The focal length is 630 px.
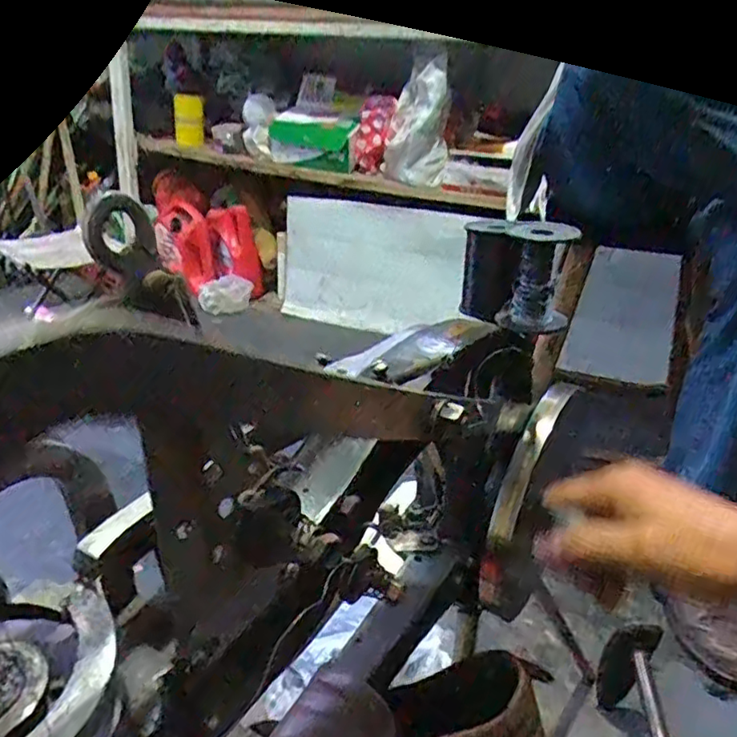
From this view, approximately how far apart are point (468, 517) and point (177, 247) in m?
1.511

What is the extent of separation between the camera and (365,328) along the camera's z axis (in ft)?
6.142

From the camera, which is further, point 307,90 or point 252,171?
point 252,171

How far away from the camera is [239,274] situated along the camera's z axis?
1817mm

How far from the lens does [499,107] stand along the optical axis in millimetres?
1165

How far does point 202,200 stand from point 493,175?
820mm

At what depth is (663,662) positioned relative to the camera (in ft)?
2.916

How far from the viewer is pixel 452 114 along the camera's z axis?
52.04 inches

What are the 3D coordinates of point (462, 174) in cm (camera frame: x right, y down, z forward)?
(20.8, -43.0, 140.3)

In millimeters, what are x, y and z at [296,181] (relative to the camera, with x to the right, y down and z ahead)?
(-181, -467, 1586)

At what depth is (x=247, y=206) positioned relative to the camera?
1.706m

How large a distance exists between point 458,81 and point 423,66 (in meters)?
0.076

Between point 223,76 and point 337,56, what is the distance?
304 mm

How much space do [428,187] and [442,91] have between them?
10.21 inches

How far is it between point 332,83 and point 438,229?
1.396ft

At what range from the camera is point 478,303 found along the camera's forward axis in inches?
15.49

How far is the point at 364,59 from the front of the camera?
133.2 centimetres

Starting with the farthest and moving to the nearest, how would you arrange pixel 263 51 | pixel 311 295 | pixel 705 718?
1. pixel 311 295
2. pixel 263 51
3. pixel 705 718

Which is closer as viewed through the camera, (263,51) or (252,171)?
(263,51)

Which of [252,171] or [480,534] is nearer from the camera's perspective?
[480,534]

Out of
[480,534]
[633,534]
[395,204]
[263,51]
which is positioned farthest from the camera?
[395,204]

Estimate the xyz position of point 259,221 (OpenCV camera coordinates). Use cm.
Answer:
(-29.7, -40.0, 172.5)

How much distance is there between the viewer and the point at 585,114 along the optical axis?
0.712m
